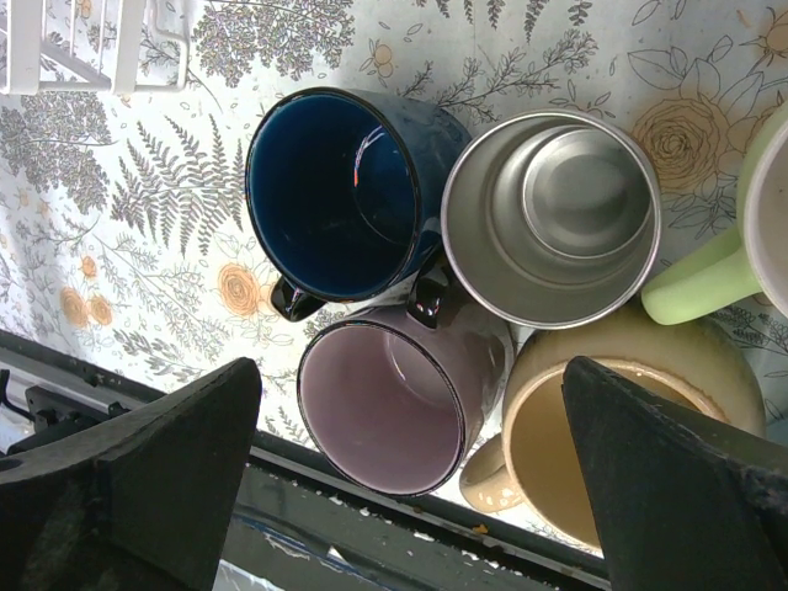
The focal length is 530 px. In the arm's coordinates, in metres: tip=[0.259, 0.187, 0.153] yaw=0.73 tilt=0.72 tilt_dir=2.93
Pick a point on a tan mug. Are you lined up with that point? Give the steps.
Tan mug: pixel (682, 360)
Where the gripper would land if lowered vertically: (497, 296)
Gap right in the image: about 0.068 m
Gap up in the image: about -0.013 m
Image right, in the arm's axes = (cos(yaw), sin(yaw)) = (cos(0.73), sin(0.73)) = (0.745, 0.667)
Image up, in the arm's axes = (-sin(yaw), cos(yaw)) = (-0.667, 0.745)
Move = gap right * image right + gap up * image up = 0.068 * (0.745, 0.667) + (-0.013) * (-0.667, 0.745) = (0.059, 0.036) m
Target = tip + move = (0.259, 0.187) + (0.059, 0.036) = (0.318, 0.223) m
Distance to move = sqrt(0.059^2 + 0.036^2) = 0.069 m
Lined up (within 0.02 m)? 0.069 >= 0.02, so no
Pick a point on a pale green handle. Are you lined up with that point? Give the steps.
Pale green handle: pixel (707, 280)
Where the gripper would land if lowered vertically: (497, 296)
Gap right in the image: about 0.071 m
Gap up in the image: about 0.018 m
Image right, in the arm's axes = (cos(yaw), sin(yaw)) = (cos(0.73), sin(0.73)) = (0.745, 0.667)
Image up, in the arm's axes = (-sin(yaw), cos(yaw)) = (-0.667, 0.745)
Move = gap right * image right + gap up * image up = 0.071 * (0.745, 0.667) + 0.018 * (-0.667, 0.745) = (0.041, 0.061) m
Target = tip + move = (0.259, 0.187) + (0.041, 0.061) = (0.300, 0.248) m
Distance to move = sqrt(0.041^2 + 0.061^2) = 0.073 m
Lined up (within 0.02 m)? 0.073 >= 0.02, so no
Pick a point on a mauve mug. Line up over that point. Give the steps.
Mauve mug: pixel (406, 366)
Where the gripper would land if lowered vertically: (497, 296)
Gap right in the image: about -0.074 m
Gap up in the image: about -0.069 m
Image right, in the arm's axes = (cos(yaw), sin(yaw)) = (cos(0.73), sin(0.73)) = (0.745, 0.667)
Image up, in the arm's axes = (-sin(yaw), cos(yaw)) = (-0.667, 0.745)
Move = gap right * image right + gap up * image up = -0.074 * (0.745, 0.667) + (-0.069) * (-0.667, 0.745) = (-0.009, -0.101) m
Target = tip + move = (0.259, 0.187) + (-0.009, -0.101) = (0.250, 0.086) m
Distance to move = sqrt((-0.009)^2 + (-0.101)^2) = 0.101 m
Already lined up (within 0.02 m)? 0.101 >= 0.02, so no
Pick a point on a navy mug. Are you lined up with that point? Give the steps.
Navy mug: pixel (356, 150)
Where the gripper would land if lowered vertically: (497, 296)
Gap right in the image: about -0.103 m
Gap up in the image: about 0.052 m
Image right, in the arm's axes = (cos(yaw), sin(yaw)) = (cos(0.73), sin(0.73)) = (0.745, 0.667)
Image up, in the arm's axes = (-sin(yaw), cos(yaw)) = (-0.667, 0.745)
Move = gap right * image right + gap up * image up = -0.103 * (0.745, 0.667) + 0.052 * (-0.667, 0.745) = (-0.111, -0.030) m
Target = tip + move = (0.259, 0.187) + (-0.111, -0.030) = (0.148, 0.157) m
Distance to move = sqrt((-0.111)^2 + (-0.030)^2) = 0.115 m
Lined up (within 0.02 m)? 0.115 >= 0.02, so no
